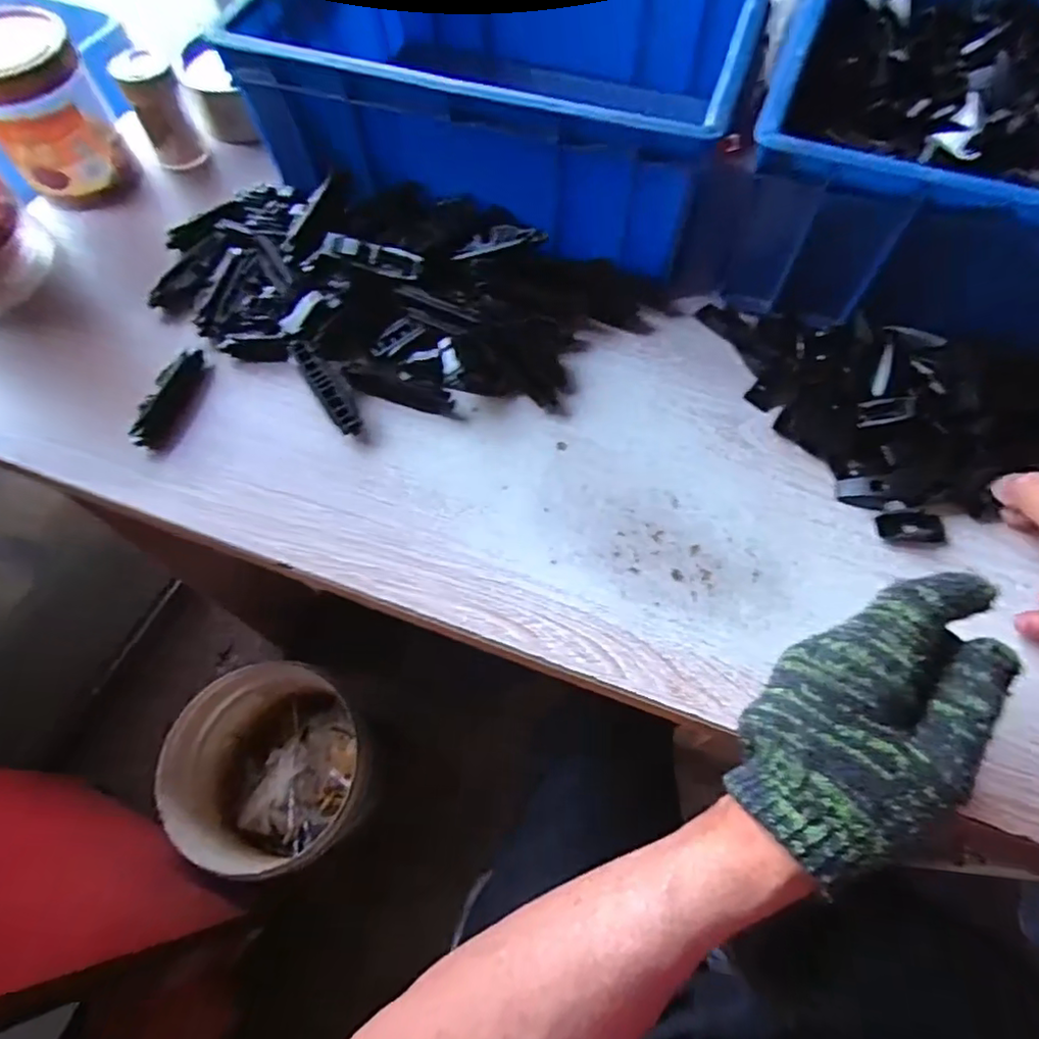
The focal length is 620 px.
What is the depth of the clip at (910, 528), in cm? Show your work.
Edge pixels: (875, 527), (944, 528)
Physical size ≈ 4.1 cm
Apparent size = √((944 - 875)² + (528 - 527)²) = 69 px
Distance from the camera = focal length × physical size / apparent size = 620 × 4.1 / 69 = 36.8 cm
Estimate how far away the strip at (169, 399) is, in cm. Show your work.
Edge pixels: (200, 348), (141, 448)
Physical size ≈ 7.9 cm
Apparent size = √((200 - 141)² + (448 - 348)²) = 116 px
Distance from the camera = focal length × physical size / apparent size = 620 × 7.9 / 116 = 42.2 cm
